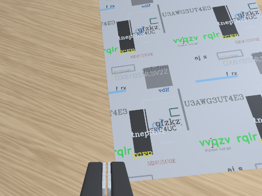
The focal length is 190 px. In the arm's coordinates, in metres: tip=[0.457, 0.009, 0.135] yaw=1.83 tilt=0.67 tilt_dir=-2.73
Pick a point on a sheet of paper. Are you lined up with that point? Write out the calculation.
Sheet of paper: pixel (194, 74)
Going straight down, the gripper lands at: (118, 169)
Error right in the picture ~ 0.093 m
Error up in the picture ~ 0.106 m
Picture right, in the arm's axes = (cos(yaw), sin(yaw)) = (cos(1.83), sin(1.83)) = (-0.256, 0.967)
Picture up, in the arm's axes = (-sin(yaw), cos(yaw)) = (-0.967, -0.256)
Move = error right * picture right + error up * picture up = 0.093 * (-0.256, 0.967) + 0.106 * (-0.967, -0.256) = (-0.126, 0.063) m
Target = tip + move = (0.457, 0.009) + (-0.126, 0.063) = (0.331, 0.072) m
Length of the move = sqrt((-0.126)**2 + 0.063**2) = 0.141 m
Lined up (within 0.02 m)? 0.141 >= 0.02, so no
